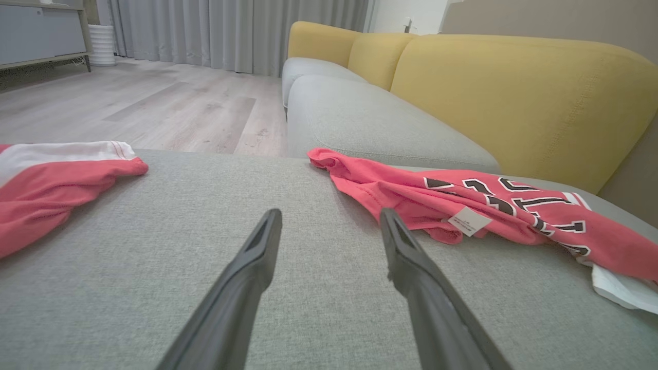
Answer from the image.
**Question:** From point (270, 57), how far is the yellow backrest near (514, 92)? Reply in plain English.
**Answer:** Looks like 314.3 centimetres.

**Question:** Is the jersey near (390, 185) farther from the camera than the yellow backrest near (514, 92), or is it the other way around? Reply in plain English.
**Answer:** It would be the yellow backrest.

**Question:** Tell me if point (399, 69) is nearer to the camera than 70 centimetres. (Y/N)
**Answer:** N

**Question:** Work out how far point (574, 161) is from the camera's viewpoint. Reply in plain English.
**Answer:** That's 63.2 centimetres.

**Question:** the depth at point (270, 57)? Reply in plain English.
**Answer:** Roughly 317.8 centimetres.

